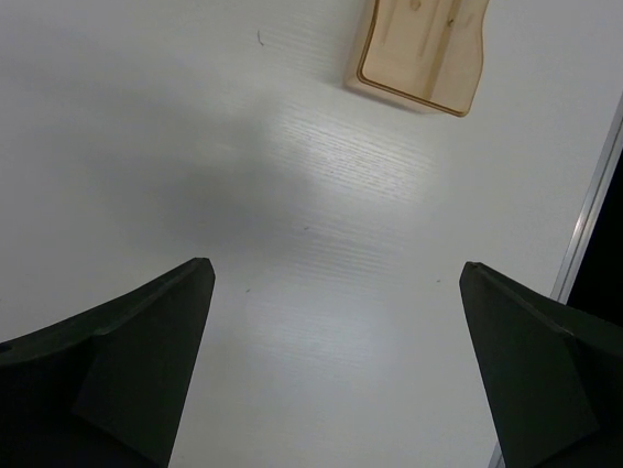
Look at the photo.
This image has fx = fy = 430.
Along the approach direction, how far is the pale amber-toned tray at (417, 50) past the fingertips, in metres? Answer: Still 0.233 metres.
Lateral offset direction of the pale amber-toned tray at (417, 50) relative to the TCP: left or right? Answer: Right!
